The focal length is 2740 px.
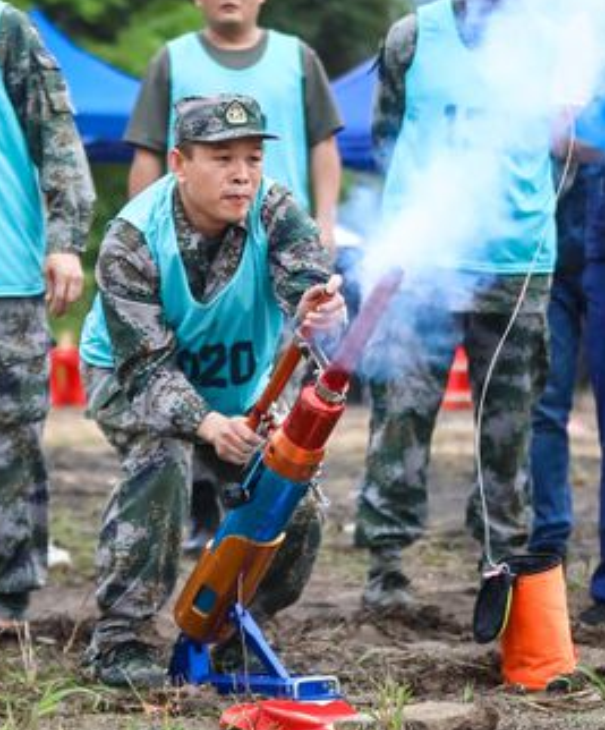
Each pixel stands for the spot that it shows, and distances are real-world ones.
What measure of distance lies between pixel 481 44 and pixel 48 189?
136cm

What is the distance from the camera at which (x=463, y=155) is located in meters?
8.23

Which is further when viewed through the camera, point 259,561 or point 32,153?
point 32,153

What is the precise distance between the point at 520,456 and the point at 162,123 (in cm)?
213

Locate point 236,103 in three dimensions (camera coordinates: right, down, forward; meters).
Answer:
(-0.17, -0.68, 7.11)

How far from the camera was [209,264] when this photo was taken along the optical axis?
7.21m

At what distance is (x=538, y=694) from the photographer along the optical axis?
22.1 feet

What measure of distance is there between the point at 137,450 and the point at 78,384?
47.3ft

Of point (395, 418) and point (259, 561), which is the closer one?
point (259, 561)

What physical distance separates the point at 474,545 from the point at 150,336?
11.8 ft

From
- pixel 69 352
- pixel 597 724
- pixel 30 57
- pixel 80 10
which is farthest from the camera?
pixel 80 10

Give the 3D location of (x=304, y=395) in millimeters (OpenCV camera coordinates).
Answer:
(5, 71, 6420)

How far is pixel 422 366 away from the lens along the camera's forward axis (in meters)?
8.41

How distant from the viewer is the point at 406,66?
8345 millimetres

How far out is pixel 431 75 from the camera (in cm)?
826

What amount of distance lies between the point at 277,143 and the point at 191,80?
48 cm

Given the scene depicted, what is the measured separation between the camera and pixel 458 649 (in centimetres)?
748

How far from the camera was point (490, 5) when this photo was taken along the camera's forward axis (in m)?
8.00

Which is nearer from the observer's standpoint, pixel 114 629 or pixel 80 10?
pixel 114 629

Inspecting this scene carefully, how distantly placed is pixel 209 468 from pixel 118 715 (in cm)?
119

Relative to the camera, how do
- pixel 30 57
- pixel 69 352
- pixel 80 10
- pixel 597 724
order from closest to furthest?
pixel 597 724 < pixel 30 57 < pixel 69 352 < pixel 80 10

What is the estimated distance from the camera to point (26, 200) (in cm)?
808

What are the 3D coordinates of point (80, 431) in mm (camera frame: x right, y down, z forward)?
(-1490, 446, 18491)
